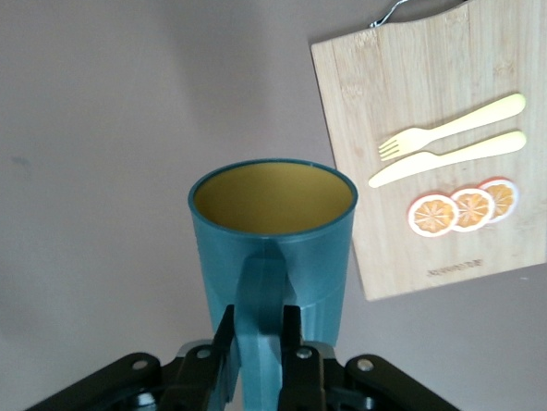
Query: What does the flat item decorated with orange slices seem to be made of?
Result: Light-coloured wood
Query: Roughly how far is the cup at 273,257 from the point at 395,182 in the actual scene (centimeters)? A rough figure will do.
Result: 30 cm.
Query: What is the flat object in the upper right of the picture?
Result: It is a cutting board.
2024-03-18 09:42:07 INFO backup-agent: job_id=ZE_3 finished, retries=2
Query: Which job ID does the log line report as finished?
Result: ZE_3
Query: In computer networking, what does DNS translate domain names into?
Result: IP addresses
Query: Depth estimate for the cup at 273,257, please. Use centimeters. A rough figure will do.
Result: 15 cm.
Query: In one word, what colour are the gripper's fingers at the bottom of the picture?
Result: Black
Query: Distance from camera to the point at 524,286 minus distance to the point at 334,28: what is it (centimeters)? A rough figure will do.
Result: 12 cm.
